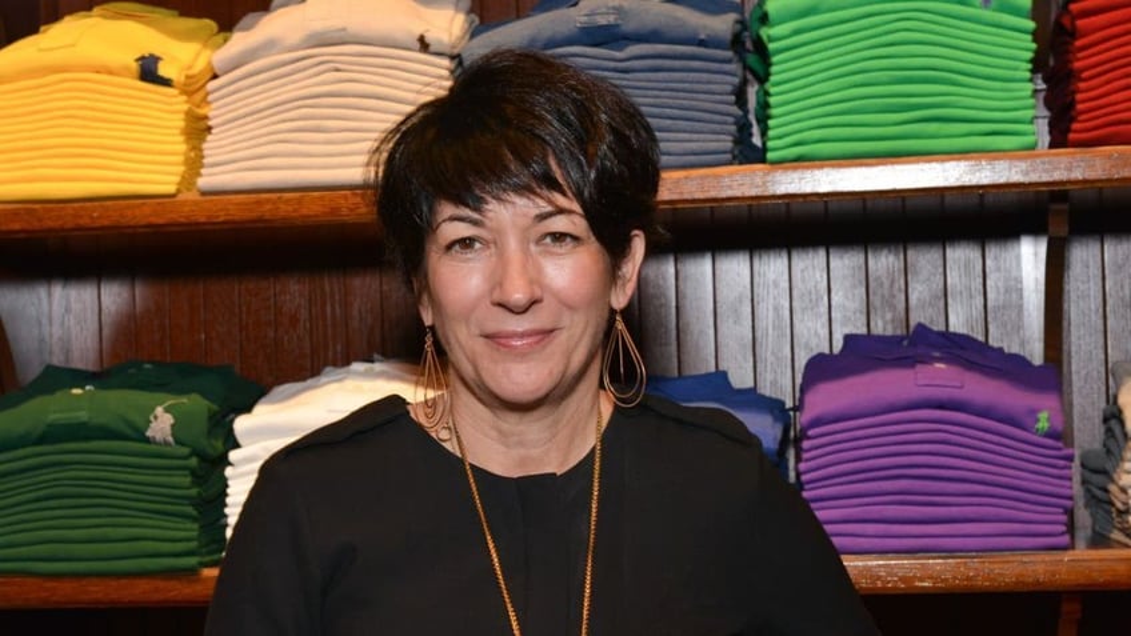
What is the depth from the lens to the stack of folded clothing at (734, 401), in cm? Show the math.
Edges: (648, 378), (788, 464)
Physical size across the line of sight: about 20.6 cm
Size in the image = sqrt((788 - 648)^2 + (464 - 378)^2) = 164 px
Focal length: about 1410 px
Depth = focal length * physical size / size in the image = 1410 * 20.6 / 164 = 177.1 cm
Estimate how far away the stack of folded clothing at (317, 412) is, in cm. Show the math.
Edges: (225, 508), (418, 368)
Physical size across the line of sight: about 29.6 cm
Size in the image = sqrt((418 - 225)^2 + (508 - 368)^2) = 238 px
Depth = focal length * physical size / size in the image = 1410 * 29.6 / 238 = 175.4 cm
